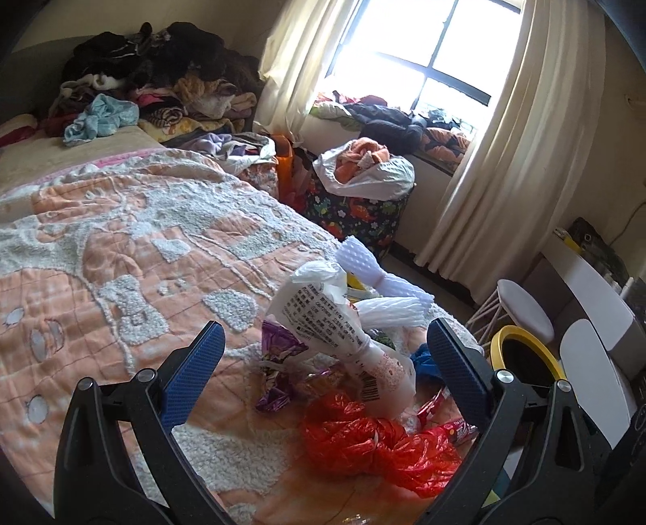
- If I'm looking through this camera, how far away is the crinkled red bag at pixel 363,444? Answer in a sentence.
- Looking through the camera, the crinkled red bag at pixel 363,444 is about 0.13 meters away.
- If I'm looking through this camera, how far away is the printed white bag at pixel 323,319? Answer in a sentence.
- Looking through the camera, the printed white bag at pixel 323,319 is about 0.18 meters away.
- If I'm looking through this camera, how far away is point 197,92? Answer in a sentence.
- Looking through the camera, point 197,92 is about 1.08 meters away.
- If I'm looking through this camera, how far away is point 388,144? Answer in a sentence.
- Looking through the camera, point 388,144 is about 1.30 meters away.
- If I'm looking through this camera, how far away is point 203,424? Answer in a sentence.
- Looking through the camera, point 203,424 is about 0.14 meters away.
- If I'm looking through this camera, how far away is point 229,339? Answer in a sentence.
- Looking through the camera, point 229,339 is about 0.21 meters away.
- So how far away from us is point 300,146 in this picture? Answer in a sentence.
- From where the picture was taken, point 300,146 is about 1.67 meters away.
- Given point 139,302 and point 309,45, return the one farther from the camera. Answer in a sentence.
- Out of point 139,302 and point 309,45, the one further from the camera is point 309,45.
